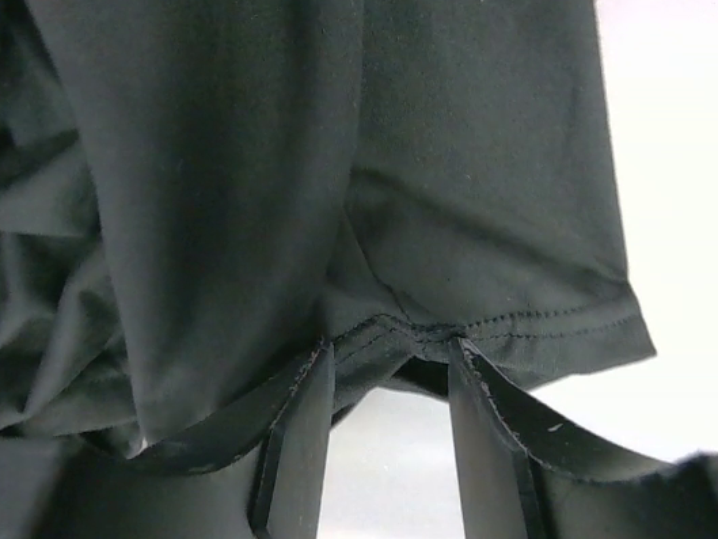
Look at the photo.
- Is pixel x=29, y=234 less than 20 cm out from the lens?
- yes
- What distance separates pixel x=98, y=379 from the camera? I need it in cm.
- approx. 16.9 cm
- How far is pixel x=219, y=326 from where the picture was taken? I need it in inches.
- approx. 5.1 in
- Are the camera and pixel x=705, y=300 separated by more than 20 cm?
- no
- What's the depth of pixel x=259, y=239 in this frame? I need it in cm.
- approx. 12.6 cm
